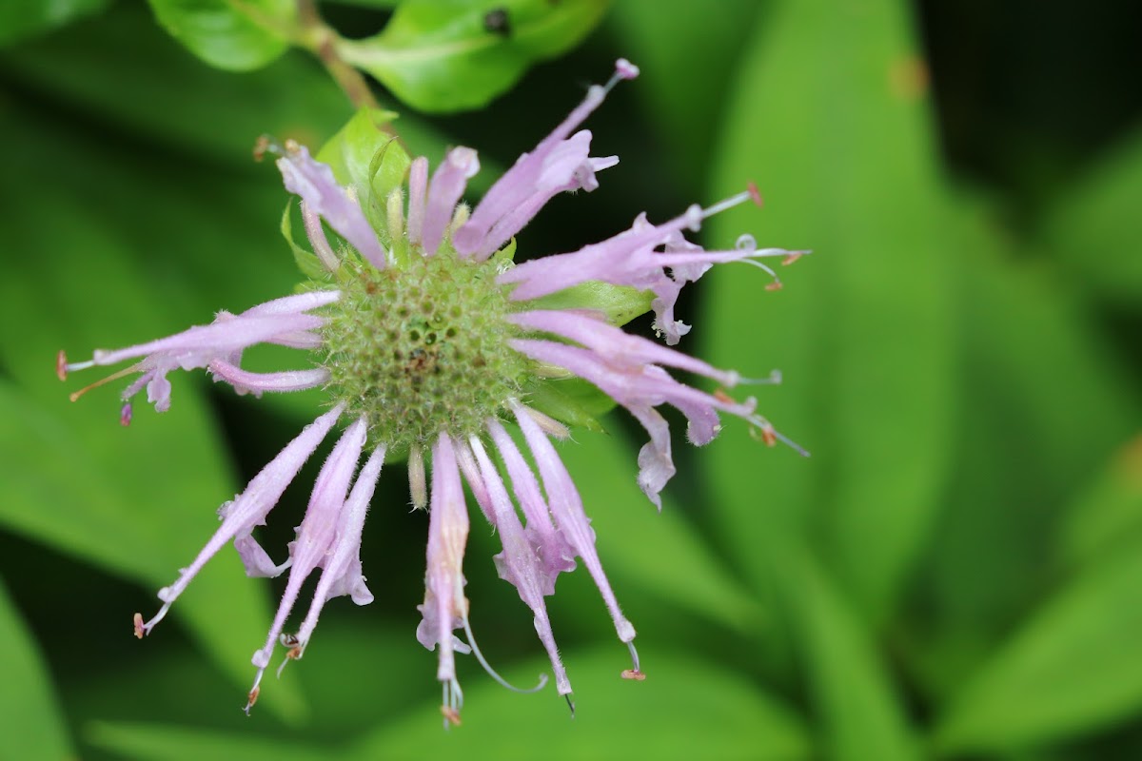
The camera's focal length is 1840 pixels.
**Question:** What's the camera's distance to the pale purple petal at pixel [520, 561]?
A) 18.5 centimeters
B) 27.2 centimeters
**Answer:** A) 18.5 centimeters

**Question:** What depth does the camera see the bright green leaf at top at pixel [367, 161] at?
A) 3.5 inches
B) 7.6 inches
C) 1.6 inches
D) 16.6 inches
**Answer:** B) 7.6 inches

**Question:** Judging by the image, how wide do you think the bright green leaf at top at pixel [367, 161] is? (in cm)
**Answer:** 1.0 centimeters

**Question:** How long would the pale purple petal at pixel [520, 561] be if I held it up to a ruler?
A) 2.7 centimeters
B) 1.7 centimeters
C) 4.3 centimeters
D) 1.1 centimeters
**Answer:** A) 2.7 centimeters

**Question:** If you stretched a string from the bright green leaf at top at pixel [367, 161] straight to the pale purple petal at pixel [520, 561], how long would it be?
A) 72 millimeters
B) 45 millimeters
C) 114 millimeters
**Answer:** B) 45 millimeters

